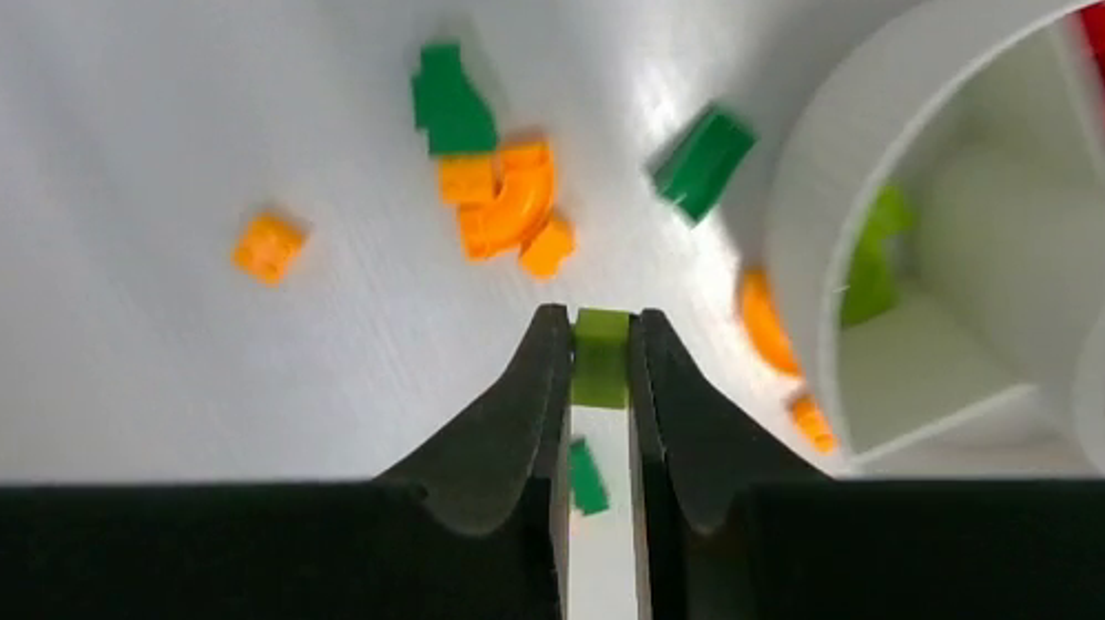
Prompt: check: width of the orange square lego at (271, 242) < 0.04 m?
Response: yes

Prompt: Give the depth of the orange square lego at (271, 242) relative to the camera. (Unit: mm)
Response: approx. 262 mm

